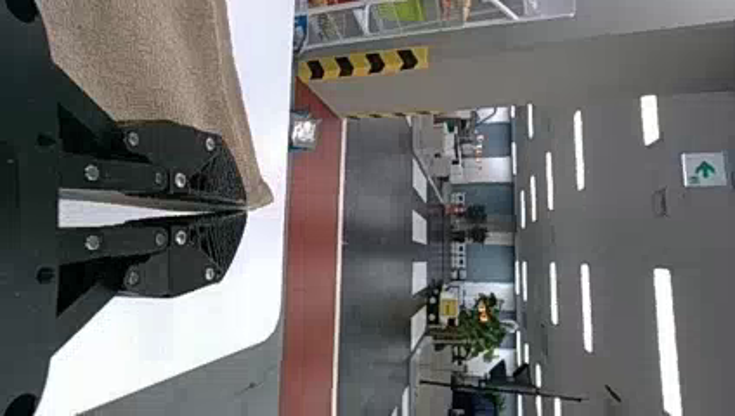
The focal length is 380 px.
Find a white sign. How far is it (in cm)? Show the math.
Position in the image: (689, 179)
Opposite edges: (704, 153), (704, 186)
Apparent size = 186 - 153 = 33 px
True size ~ 22.1 cm
Depth = focal length * true size / apparent size = 380 * 22.1 / 33 = 254.5 cm
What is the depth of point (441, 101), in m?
2.654
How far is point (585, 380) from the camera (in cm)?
568.4
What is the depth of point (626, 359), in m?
4.158
